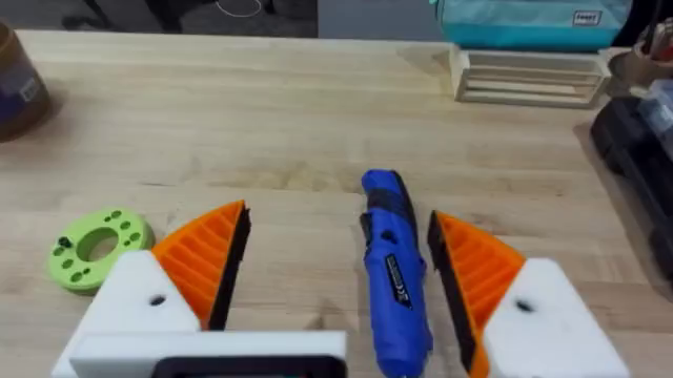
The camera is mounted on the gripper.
In the real scene, the spot at 587,175 and the spot at 67,196 are separated by 60.0 cm, point to point.
The range from the camera to the spot at 587,175 is 45.4 cm.
The spot at 4,324 and the spot at 134,129 are 25.4 cm apart.
